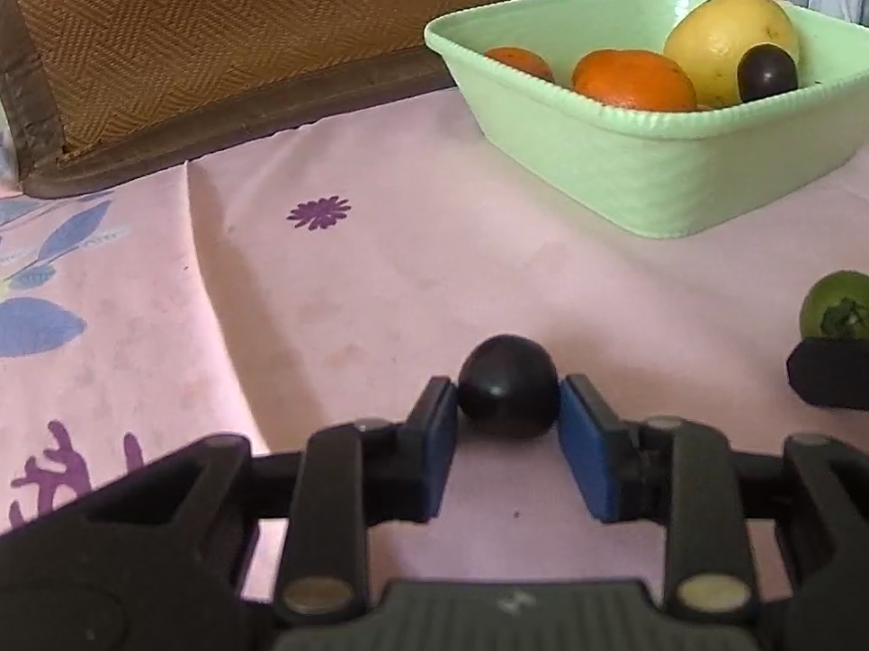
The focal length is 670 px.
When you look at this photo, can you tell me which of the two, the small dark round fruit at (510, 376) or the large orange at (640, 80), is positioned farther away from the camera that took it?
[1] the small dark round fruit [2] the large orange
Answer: [2]
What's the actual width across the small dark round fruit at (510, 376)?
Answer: 0.023 m.
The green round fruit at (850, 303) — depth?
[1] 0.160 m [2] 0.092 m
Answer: [1]
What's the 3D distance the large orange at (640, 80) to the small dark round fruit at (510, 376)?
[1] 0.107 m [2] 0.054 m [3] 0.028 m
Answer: [1]
